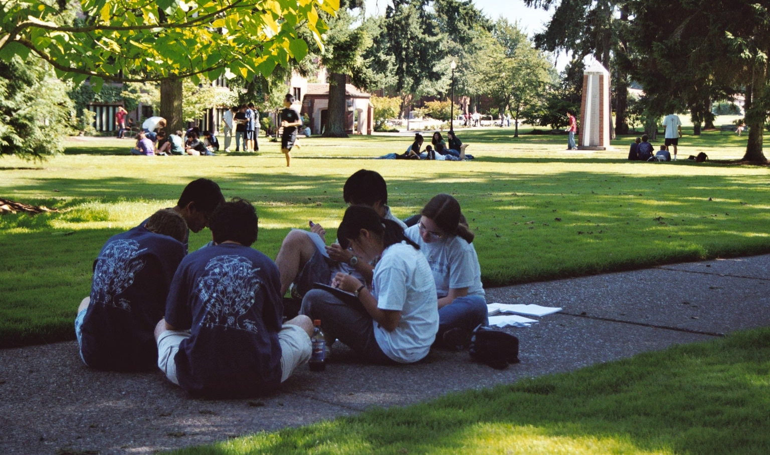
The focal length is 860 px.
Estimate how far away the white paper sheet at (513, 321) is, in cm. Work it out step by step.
Edges: (488, 322), (538, 320)
Real size ≈ 37.9 cm
Size in the image = sqrt((538 - 488)^2 + (322 - 320)^2) = 50 px
Distance from the camera = focal length * real size / size in the image = 860 * 37.9 / 50 = 651.9 cm
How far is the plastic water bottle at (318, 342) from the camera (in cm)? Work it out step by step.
Edges: (320, 319), (316, 370)
Real size ≈ 31.3 cm
Size in the image = sqrt((320 - 316)^2 + (370 - 319)^2) = 51 px
Distance from the camera = focal length * real size / size in the image = 860 * 31.3 / 51 = 527.8 cm
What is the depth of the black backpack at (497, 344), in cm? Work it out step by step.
Edges: (469, 347), (518, 347)
Real size ≈ 30.6 cm
Size in the image = 518 - 469 = 49 px
Distance from the camera = focal length * real size / size in the image = 860 * 30.6 / 49 = 537.1 cm
